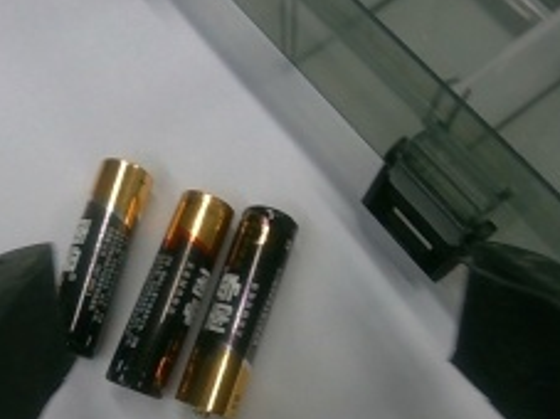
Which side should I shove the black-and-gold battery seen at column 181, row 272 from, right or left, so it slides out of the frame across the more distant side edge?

left

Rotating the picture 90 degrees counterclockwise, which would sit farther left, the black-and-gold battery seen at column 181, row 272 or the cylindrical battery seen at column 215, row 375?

the black-and-gold battery

